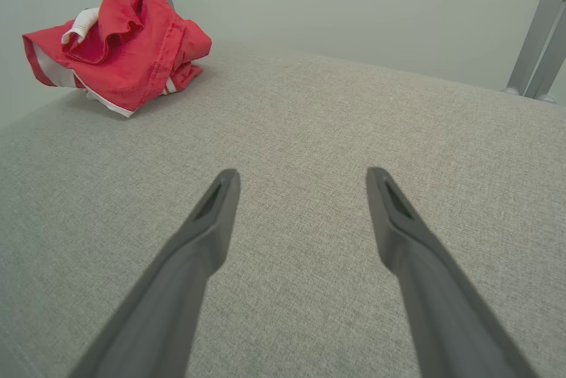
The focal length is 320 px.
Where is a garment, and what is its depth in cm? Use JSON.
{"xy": [126, 63], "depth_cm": 36.6}
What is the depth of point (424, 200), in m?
0.251
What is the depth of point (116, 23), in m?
0.375
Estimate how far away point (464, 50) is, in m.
0.649
